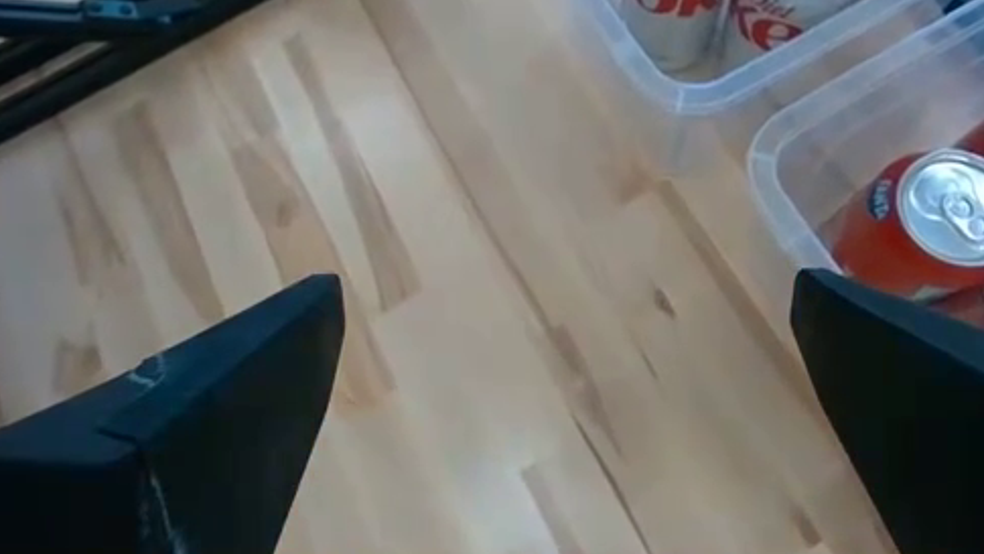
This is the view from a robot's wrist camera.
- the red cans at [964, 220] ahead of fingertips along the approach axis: 0.172m.
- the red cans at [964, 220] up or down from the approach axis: Down.
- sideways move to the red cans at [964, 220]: 0.185m to the right.
